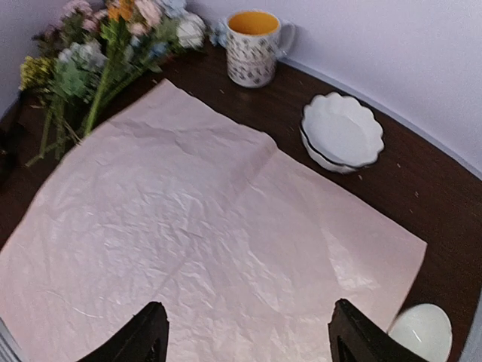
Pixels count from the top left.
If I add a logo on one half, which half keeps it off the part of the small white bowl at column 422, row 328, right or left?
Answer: left
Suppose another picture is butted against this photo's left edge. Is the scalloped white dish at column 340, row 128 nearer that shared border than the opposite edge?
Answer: no
